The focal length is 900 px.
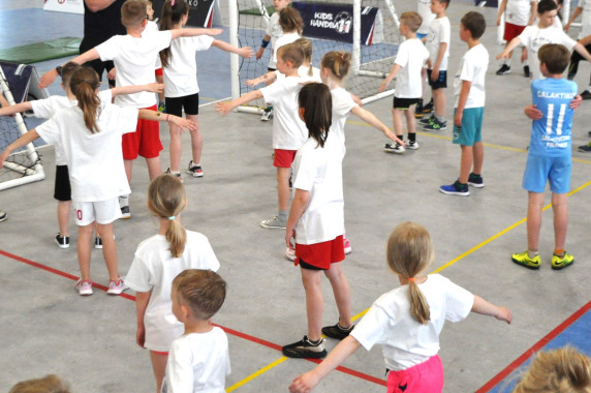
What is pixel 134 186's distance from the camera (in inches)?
356

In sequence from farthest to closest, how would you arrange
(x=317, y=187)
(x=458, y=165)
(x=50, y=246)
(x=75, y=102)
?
(x=458, y=165)
(x=50, y=246)
(x=75, y=102)
(x=317, y=187)

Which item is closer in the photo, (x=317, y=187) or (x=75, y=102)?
(x=317, y=187)

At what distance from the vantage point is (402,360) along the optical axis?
389 cm

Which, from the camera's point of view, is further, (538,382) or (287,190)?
(287,190)

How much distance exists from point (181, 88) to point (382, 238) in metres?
2.62

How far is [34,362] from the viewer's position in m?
5.68

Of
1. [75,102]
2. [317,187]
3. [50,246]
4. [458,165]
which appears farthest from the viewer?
[458,165]

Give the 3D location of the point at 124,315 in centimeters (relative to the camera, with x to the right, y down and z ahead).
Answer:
(-120, 83, 629)

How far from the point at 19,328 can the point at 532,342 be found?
11.2 feet

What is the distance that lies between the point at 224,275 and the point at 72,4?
1379 centimetres

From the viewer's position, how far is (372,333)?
3739mm

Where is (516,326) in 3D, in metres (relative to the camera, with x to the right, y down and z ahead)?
(1.48, 0.87, 6.02)

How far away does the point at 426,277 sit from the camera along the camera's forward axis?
153 inches

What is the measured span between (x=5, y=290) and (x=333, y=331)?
258 centimetres

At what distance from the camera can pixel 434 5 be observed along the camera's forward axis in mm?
10010

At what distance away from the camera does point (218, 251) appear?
7350 millimetres

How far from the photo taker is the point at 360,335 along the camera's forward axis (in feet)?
12.1

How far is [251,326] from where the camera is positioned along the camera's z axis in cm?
610

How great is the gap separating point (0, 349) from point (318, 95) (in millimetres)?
2690

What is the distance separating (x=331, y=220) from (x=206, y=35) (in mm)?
4019

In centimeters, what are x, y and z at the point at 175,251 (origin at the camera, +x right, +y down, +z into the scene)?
(-58, 27, 434)
